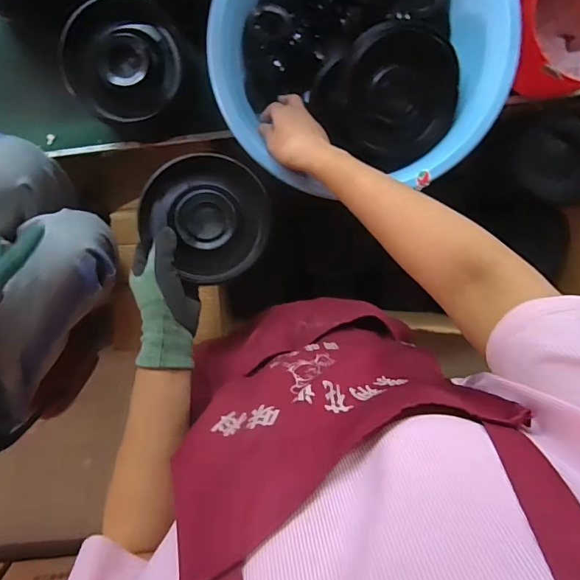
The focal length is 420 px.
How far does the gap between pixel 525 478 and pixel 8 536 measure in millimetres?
1740

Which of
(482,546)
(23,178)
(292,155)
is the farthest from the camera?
(23,178)

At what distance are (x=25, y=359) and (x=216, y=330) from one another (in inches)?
11.51

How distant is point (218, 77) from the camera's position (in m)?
0.507

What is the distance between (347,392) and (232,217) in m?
0.252

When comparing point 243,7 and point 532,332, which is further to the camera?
point 243,7

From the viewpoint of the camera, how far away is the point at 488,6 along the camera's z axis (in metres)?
0.514

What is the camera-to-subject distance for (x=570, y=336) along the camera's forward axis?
0.283 meters

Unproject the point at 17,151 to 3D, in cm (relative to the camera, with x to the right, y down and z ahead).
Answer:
(-36.5, -18.6, 52.5)

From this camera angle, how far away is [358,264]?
36.52 inches

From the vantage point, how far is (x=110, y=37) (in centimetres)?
51.1

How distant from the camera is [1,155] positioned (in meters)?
0.518

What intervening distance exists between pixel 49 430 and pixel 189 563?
1.549 metres

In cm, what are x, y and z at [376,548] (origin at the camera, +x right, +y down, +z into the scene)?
(4.0, 11.9, 21.2)

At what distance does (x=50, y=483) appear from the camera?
1.508m

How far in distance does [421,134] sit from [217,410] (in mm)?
440

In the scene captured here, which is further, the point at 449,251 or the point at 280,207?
the point at 280,207

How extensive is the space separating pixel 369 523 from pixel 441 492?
40 millimetres

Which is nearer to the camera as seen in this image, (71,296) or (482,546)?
(482,546)

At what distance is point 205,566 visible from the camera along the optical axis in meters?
0.237

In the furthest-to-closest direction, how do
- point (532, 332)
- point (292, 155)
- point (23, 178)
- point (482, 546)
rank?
point (23, 178) > point (292, 155) > point (532, 332) > point (482, 546)

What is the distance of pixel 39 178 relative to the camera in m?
0.587

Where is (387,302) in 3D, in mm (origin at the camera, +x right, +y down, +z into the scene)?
(205, 22, 927)
